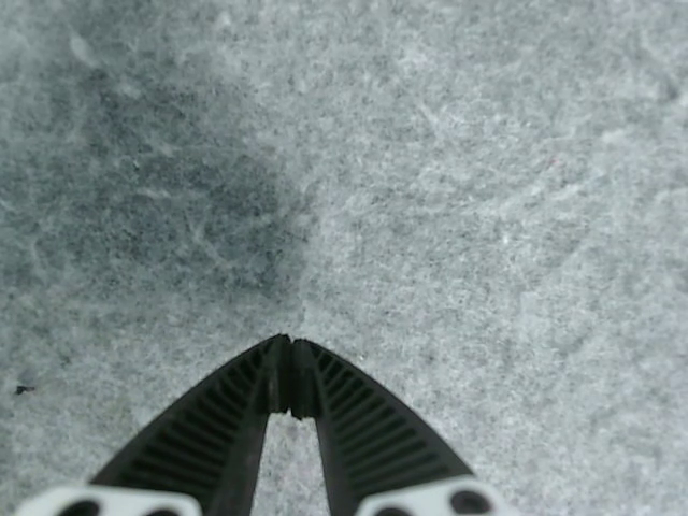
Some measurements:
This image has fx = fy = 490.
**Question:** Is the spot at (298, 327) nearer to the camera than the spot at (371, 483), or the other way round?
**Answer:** spot at (371, 483)

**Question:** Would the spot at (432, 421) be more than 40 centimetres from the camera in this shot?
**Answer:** nope

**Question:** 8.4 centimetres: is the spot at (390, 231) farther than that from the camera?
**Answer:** yep

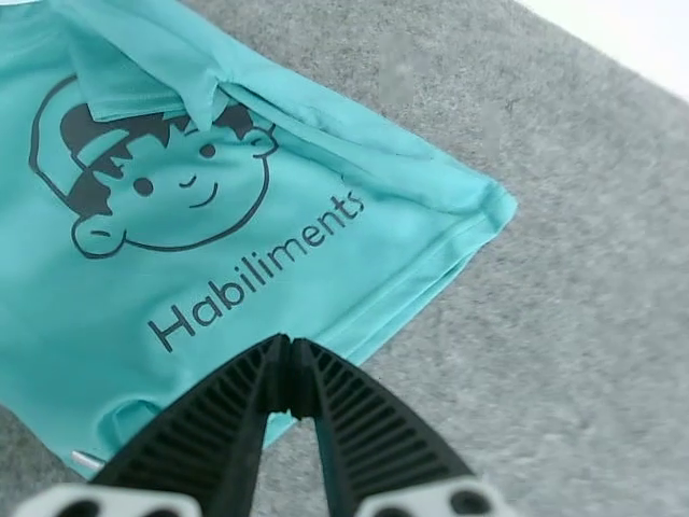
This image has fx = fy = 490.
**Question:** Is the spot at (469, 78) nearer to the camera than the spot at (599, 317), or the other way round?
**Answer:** spot at (599, 317)

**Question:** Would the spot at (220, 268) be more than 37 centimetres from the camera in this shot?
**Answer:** nope

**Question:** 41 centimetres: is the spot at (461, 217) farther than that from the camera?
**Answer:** nope

